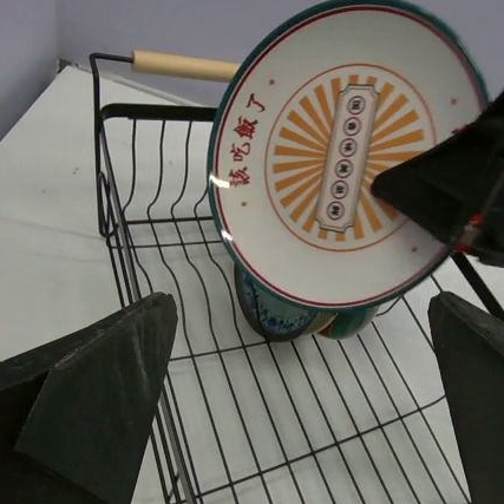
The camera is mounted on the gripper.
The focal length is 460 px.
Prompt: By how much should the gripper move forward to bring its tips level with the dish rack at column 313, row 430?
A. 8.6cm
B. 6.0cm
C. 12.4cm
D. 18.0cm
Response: B

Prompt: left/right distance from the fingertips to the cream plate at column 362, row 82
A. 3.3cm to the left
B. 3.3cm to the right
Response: B

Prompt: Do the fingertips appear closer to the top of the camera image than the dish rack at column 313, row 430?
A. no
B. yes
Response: B

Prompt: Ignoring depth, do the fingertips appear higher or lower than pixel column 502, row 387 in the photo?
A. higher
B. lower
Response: A

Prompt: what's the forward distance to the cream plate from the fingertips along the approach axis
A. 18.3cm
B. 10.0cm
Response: A

